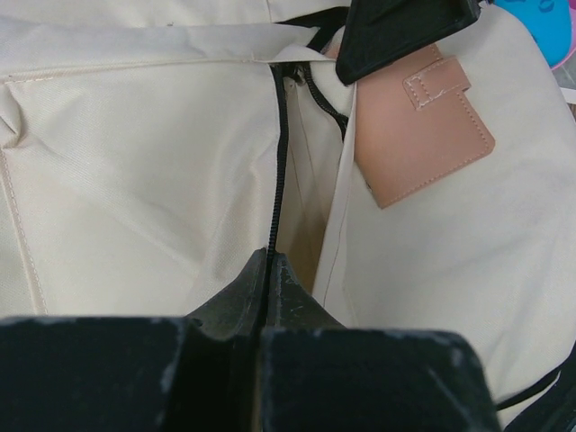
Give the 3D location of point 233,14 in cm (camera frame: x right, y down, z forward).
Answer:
(-3.6, -13.7, 23.6)

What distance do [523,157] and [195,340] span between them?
10.49 inches

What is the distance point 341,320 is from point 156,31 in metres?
0.225

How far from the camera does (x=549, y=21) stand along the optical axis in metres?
0.266

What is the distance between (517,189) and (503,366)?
117 millimetres

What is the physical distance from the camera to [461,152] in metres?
0.208

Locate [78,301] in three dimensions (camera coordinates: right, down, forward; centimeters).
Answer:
(-12.7, 5.1, 21.4)

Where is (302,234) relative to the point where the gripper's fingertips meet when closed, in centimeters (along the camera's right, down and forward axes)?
(1.6, -0.7, 7.8)

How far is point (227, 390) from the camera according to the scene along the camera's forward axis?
56mm

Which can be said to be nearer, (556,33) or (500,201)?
(500,201)

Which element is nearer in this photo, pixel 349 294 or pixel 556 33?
pixel 349 294

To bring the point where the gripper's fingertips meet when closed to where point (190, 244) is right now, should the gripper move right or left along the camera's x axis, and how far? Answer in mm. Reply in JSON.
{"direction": "left", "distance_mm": 54}

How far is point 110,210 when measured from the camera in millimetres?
220

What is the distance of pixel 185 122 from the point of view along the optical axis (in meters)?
0.225

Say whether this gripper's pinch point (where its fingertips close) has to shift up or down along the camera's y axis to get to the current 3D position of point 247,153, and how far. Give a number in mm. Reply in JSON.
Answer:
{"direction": "up", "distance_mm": 57}

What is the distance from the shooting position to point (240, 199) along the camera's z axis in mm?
208

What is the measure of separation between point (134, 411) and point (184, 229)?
0.648 ft

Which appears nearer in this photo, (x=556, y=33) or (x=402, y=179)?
(x=402, y=179)

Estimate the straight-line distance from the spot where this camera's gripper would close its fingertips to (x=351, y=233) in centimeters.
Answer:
9.7

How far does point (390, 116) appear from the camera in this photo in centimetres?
21.5

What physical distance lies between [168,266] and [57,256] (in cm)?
7.0

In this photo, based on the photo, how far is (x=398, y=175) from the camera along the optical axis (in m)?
0.219

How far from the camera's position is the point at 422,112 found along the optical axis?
0.211 meters

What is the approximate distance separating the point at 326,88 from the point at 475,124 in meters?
0.093

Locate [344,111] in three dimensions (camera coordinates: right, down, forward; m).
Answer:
(0.036, -0.068, 0.223)
